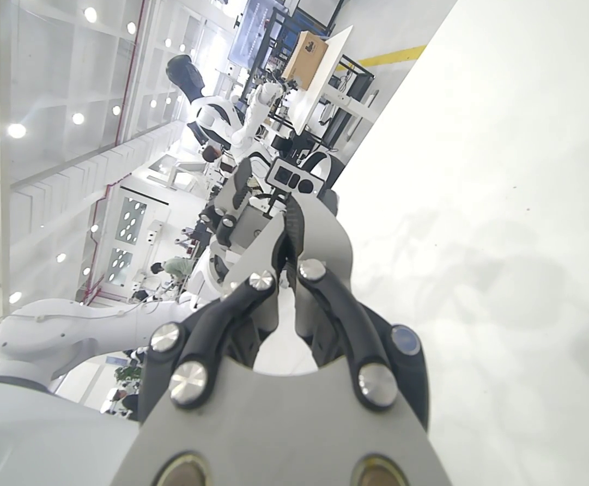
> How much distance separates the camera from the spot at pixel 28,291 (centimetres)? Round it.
I'd say 424 cm.
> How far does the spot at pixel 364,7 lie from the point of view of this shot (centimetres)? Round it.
The camera is 286 cm from the spot at pixel 364,7.
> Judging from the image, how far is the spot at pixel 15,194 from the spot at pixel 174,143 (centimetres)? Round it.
330 cm or so.
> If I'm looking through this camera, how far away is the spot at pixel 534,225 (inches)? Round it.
The spot at pixel 534,225 sits about 9 in away.
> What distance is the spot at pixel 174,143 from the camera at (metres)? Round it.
Depth: 5.81 m.
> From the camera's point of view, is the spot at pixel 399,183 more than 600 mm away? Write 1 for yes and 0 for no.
0
